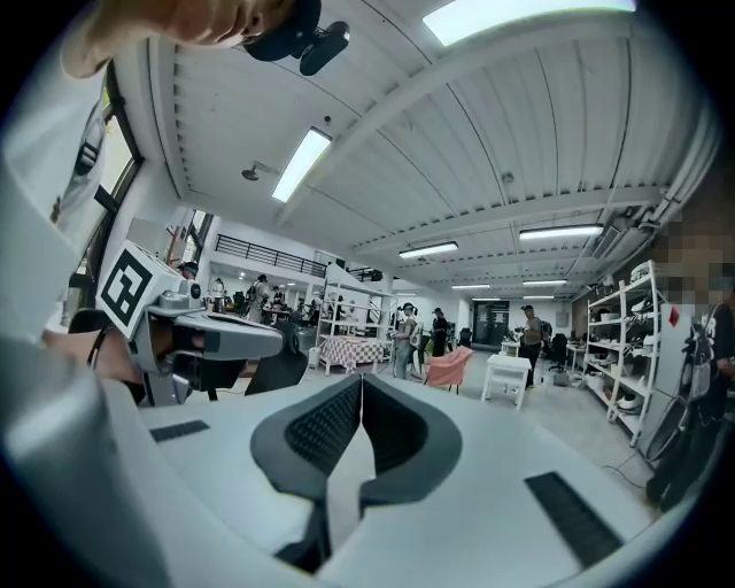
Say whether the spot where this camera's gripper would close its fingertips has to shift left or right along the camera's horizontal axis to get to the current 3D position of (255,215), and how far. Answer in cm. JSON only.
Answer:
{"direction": "left", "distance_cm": 212.8}

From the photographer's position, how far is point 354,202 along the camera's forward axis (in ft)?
8.305

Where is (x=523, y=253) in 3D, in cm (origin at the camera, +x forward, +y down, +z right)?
(301.3, -82.4, 346.1)

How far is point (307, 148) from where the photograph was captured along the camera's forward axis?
118.1cm

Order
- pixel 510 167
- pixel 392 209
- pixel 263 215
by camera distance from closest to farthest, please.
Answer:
pixel 510 167 → pixel 392 209 → pixel 263 215

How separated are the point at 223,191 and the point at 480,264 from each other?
5552 millimetres

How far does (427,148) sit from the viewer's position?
1397 mm

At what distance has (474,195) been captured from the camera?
1900mm

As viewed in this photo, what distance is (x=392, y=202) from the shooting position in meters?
2.402

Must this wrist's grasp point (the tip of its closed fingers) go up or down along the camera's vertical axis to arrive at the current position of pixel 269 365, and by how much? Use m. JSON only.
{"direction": "down", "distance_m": 0.443}

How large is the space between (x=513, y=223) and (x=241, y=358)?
3448mm

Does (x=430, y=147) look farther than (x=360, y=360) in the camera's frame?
No

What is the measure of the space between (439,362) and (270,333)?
308.4 centimetres

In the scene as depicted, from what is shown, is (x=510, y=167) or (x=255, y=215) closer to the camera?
(x=510, y=167)

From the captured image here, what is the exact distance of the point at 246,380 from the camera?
85.85 inches

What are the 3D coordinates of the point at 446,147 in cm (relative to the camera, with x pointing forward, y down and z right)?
(133.0, -139.9, 79.1)

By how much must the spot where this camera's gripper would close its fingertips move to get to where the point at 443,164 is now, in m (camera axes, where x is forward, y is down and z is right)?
(1.444, -1.415, 0.857)

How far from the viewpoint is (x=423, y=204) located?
7.644ft

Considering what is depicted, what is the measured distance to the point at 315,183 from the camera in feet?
6.063

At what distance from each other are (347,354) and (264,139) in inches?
120.63

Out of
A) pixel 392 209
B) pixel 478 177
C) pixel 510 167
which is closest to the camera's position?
pixel 510 167

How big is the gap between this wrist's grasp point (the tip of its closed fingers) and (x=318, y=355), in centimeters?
364.0

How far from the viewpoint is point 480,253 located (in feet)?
11.631

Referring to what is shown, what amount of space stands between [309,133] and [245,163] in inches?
55.24

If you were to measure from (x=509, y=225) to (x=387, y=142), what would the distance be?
2365mm

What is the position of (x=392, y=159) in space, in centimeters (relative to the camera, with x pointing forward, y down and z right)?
(161.3, -142.4, 29.2)

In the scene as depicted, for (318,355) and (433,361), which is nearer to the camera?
(433,361)
